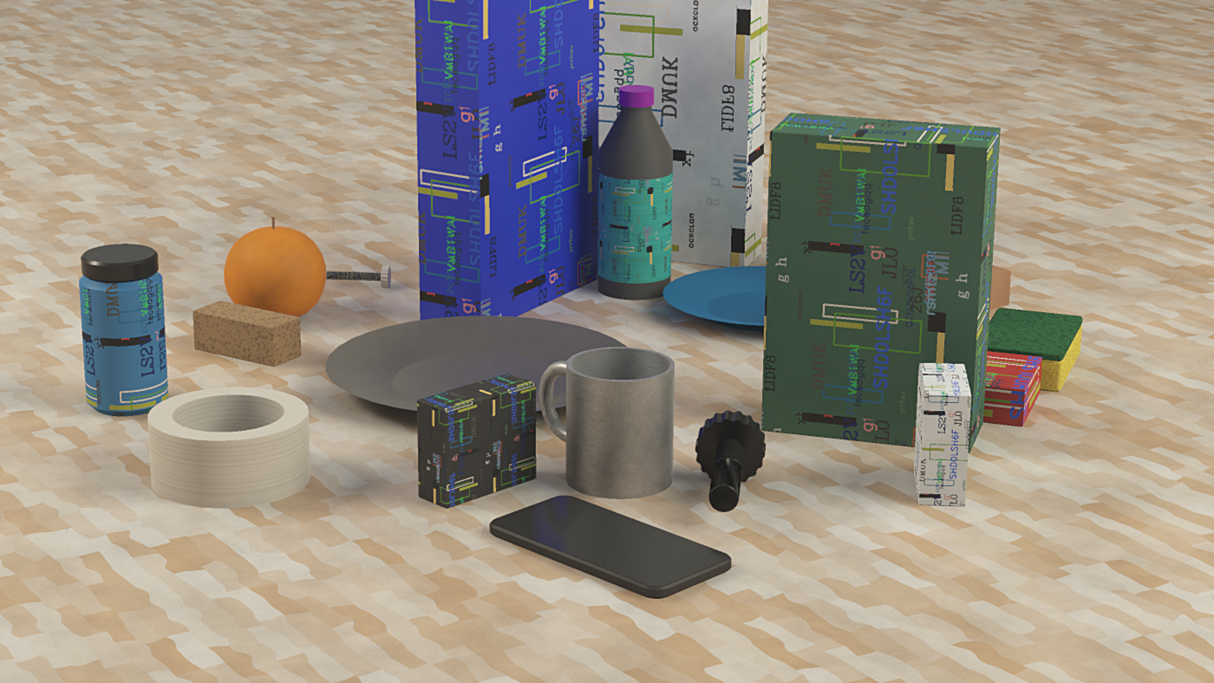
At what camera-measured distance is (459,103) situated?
6.318ft

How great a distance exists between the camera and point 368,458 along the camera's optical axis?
1.702m

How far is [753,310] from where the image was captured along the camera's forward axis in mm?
2028

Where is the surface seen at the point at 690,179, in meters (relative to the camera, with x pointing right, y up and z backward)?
(0.075, 0.144, -2.152)

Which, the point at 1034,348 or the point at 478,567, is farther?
the point at 1034,348

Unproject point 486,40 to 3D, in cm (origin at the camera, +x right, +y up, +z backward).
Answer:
(-9.5, 23.8, -191.0)

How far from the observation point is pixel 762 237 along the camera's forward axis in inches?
88.98

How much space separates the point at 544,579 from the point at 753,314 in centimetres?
56.7

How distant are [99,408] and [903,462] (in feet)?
1.928

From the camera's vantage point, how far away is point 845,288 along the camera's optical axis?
1709 millimetres

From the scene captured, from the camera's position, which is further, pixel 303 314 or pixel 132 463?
pixel 303 314

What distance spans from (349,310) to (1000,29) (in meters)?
1.497

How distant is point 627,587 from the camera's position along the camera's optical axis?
1486 millimetres

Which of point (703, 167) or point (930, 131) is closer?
point (930, 131)

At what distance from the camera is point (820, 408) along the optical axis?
174.2cm

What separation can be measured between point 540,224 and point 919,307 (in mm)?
436

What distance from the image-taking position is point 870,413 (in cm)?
173.2
